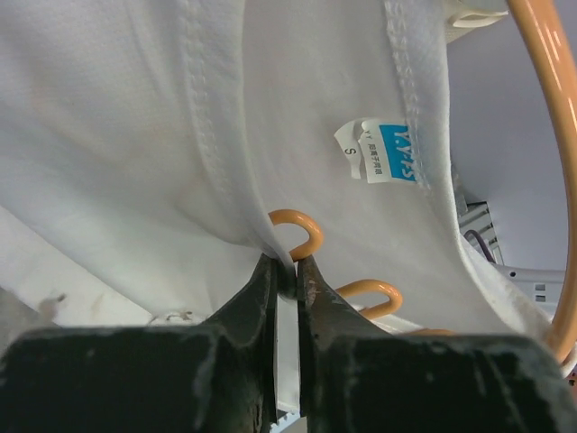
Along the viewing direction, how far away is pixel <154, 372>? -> 3.1 cm
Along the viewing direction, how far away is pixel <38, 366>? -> 3.2 cm
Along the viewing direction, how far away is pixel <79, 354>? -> 3.2 cm
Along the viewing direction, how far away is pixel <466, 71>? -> 63.3 cm
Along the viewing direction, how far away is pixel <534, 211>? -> 63.4 cm
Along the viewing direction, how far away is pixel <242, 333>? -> 7.2 cm
